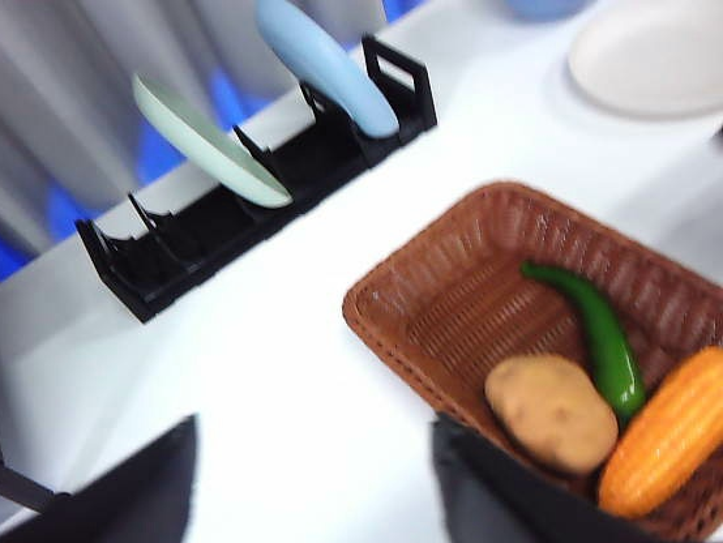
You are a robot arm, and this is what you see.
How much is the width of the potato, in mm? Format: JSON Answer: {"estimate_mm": 66}
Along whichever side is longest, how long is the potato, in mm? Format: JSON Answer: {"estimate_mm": 93}
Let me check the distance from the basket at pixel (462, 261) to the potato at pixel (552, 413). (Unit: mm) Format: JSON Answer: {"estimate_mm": 194}
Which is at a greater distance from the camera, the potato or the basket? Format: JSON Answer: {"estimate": "basket"}
